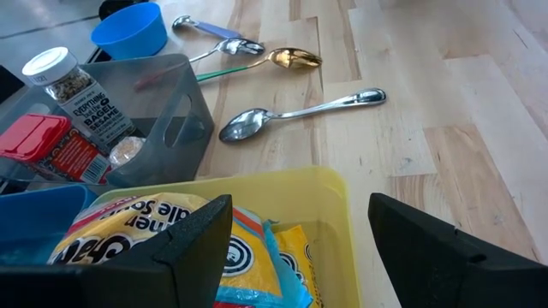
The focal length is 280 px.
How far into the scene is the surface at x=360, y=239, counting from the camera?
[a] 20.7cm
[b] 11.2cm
[a]
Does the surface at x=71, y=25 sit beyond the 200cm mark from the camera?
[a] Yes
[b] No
[a]
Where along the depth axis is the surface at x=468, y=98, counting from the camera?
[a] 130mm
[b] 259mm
[b]
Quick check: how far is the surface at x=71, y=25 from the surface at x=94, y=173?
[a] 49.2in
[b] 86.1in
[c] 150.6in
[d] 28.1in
[c]
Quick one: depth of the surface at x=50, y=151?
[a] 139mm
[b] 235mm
[b]
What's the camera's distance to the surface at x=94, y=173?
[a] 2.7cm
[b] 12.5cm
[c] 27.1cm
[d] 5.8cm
[c]
